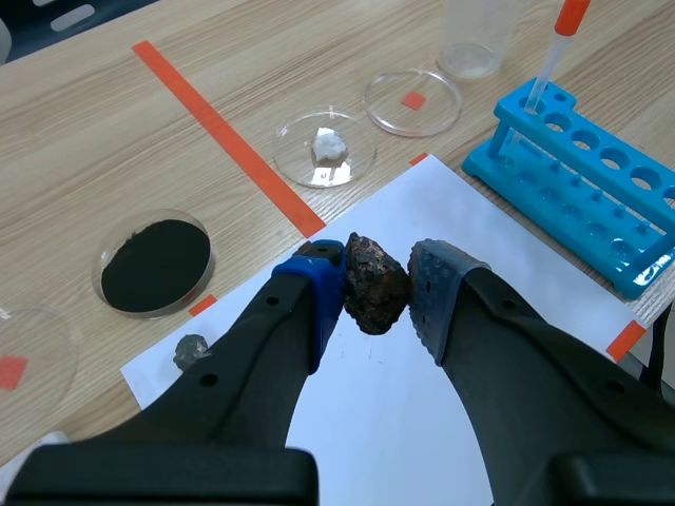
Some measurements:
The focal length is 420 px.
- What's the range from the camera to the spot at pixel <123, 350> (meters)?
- roughly 0.278 meters
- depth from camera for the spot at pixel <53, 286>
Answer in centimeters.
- roughly 30.2 centimeters
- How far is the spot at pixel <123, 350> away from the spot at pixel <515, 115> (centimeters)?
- roughly 31.1 centimeters
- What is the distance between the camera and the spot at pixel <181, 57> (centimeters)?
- roughly 43.4 centimeters
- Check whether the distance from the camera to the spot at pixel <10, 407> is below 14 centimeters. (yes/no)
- no
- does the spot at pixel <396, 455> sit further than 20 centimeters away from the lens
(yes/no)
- yes
